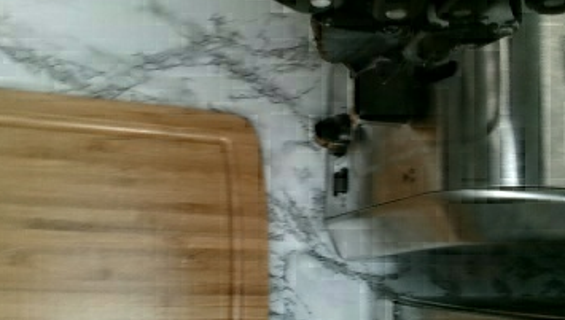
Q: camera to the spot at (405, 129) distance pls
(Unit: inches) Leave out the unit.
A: 9.4
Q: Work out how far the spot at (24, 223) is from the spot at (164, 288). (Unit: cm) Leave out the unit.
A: 9.5
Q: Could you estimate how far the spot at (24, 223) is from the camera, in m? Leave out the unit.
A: 0.304
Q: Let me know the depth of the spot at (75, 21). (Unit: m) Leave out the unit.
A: 0.355
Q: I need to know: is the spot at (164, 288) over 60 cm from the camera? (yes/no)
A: no
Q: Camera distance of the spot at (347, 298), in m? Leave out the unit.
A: 0.356
